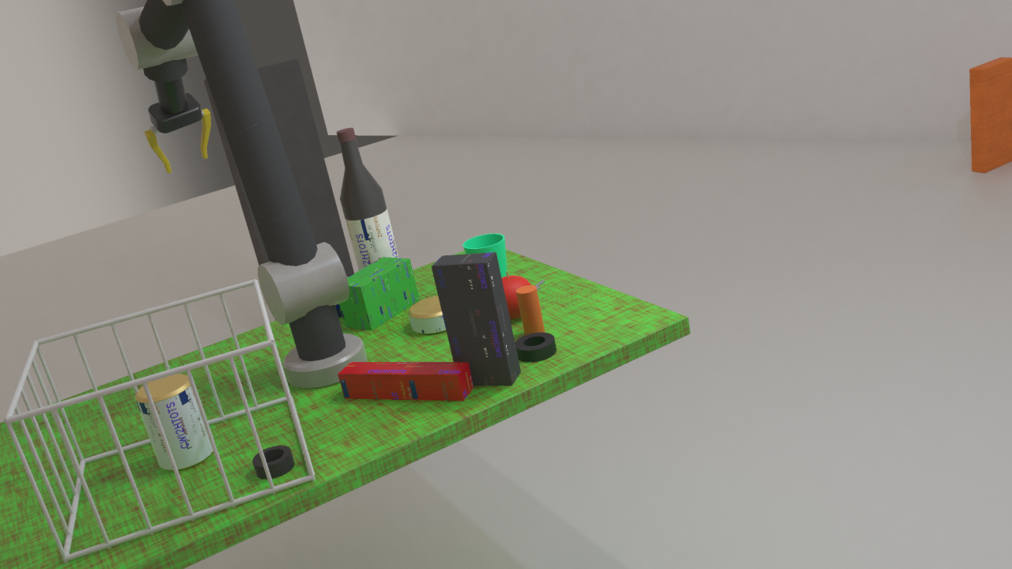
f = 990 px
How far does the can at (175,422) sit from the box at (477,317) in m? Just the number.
0.41
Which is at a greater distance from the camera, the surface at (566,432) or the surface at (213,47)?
surface at (566,432)
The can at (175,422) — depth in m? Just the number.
1.27
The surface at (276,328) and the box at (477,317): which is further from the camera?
surface at (276,328)
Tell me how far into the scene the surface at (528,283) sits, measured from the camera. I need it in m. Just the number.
1.55
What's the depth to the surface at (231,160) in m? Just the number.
3.14
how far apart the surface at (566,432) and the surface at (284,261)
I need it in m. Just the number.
1.20
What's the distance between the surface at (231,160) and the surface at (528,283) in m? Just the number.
1.87
